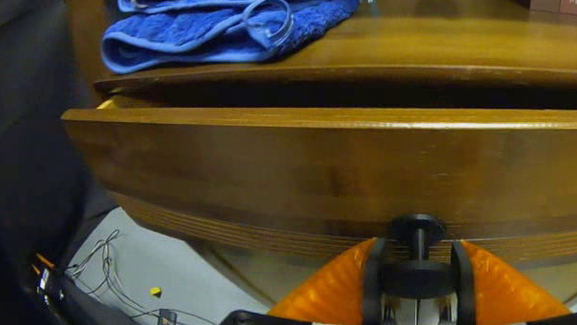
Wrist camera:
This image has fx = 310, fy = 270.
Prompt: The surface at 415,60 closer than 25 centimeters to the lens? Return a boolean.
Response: true

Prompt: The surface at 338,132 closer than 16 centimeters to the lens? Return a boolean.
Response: true

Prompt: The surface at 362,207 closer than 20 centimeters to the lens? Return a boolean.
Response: true

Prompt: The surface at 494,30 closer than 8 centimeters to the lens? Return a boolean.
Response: false

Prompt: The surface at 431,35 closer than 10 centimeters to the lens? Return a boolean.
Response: false

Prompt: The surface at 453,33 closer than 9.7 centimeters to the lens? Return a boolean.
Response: false

